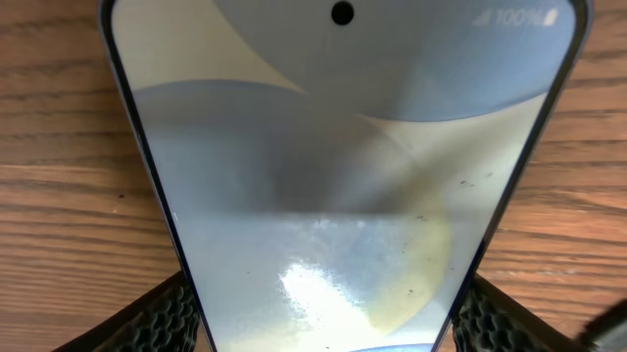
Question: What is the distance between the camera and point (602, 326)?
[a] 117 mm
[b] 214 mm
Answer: a

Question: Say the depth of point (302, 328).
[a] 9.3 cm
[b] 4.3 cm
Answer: a

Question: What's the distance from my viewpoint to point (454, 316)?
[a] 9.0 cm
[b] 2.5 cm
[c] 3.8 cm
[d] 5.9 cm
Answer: a

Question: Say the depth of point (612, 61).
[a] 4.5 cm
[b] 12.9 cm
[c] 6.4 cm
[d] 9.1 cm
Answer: c

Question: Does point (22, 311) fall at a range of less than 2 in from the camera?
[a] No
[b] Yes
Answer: a

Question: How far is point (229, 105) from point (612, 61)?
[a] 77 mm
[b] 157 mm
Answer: a

